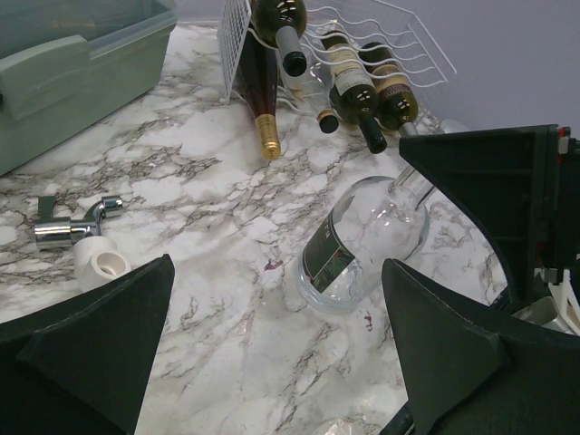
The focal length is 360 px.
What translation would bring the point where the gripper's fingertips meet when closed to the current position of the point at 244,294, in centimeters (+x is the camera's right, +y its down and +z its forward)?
(-4.7, 6.1, 24.3)

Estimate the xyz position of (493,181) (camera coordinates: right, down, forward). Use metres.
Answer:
(0.118, -0.024, 0.207)

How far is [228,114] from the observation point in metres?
0.558

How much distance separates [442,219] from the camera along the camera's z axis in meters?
0.599

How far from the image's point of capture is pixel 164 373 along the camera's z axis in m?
0.319

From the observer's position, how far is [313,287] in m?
0.393

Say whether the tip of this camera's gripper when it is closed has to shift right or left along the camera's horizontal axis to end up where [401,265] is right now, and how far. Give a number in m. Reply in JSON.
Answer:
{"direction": "right", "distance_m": 0.048}

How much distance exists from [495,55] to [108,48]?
72.7 cm

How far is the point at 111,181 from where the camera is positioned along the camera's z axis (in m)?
0.414

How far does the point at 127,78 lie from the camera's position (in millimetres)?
444

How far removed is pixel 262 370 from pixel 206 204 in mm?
207

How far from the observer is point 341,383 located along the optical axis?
37.3 cm

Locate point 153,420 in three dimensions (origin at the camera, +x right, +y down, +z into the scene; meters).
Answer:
(-0.118, 0.167, 0.296)

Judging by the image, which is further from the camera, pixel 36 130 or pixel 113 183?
pixel 113 183

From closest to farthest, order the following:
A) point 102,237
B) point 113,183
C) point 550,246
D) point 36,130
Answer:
point 550,246
point 102,237
point 36,130
point 113,183

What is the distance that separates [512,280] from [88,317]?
0.220 m

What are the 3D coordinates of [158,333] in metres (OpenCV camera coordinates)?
(-0.051, 0.042, 0.133)

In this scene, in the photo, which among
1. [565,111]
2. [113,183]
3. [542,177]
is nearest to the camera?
[542,177]

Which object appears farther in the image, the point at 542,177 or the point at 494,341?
the point at 542,177

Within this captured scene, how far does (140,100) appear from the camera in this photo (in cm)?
50.7

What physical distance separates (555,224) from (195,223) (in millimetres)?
346

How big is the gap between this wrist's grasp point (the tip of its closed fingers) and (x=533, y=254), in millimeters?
151

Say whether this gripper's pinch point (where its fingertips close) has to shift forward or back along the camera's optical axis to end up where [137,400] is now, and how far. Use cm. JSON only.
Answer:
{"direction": "back", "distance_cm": 3.3}

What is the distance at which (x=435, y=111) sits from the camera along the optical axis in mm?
848

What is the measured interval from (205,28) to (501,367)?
766 millimetres

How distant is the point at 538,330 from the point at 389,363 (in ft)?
1.185

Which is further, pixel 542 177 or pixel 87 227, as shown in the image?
pixel 87 227
